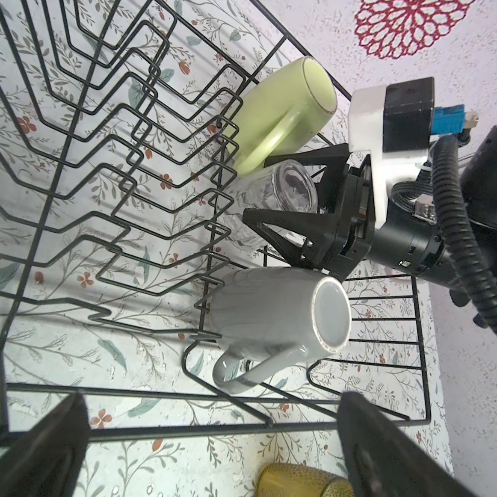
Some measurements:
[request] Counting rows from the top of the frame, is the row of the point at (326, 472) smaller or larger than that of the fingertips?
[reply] larger
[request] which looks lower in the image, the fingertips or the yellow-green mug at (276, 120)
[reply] the fingertips
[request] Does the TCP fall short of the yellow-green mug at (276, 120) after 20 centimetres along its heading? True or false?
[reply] true
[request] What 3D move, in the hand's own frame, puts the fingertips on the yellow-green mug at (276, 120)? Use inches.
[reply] 2.1 inches to the right; 2.5 inches up; 9.3 inches forward
